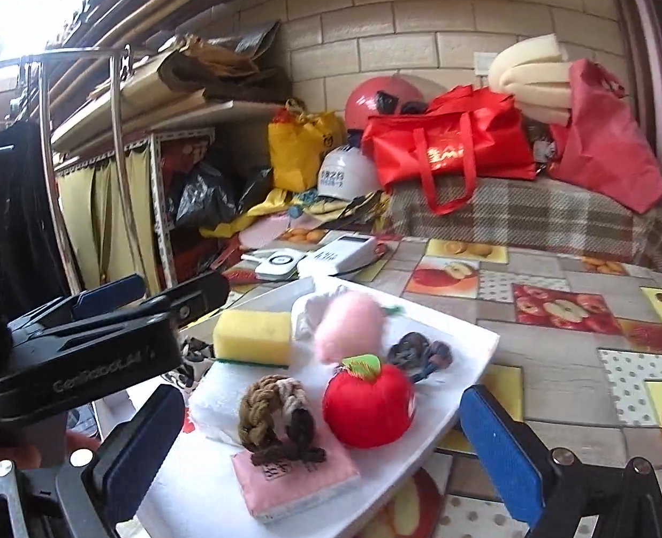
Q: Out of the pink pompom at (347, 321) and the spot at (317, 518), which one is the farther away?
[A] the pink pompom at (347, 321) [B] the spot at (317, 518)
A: A
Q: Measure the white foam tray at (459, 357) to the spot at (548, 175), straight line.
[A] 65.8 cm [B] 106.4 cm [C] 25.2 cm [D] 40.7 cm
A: A
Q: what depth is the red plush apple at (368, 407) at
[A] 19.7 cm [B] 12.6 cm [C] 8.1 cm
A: A
